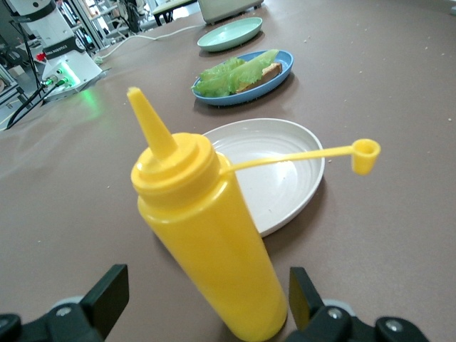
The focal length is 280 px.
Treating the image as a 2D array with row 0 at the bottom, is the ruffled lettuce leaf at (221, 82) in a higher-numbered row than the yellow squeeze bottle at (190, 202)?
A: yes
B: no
A
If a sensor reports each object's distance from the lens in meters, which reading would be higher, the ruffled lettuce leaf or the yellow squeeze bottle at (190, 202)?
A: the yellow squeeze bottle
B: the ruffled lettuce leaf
B
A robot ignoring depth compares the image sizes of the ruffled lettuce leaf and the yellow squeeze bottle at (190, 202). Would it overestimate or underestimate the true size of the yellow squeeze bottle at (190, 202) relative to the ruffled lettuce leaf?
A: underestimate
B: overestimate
B
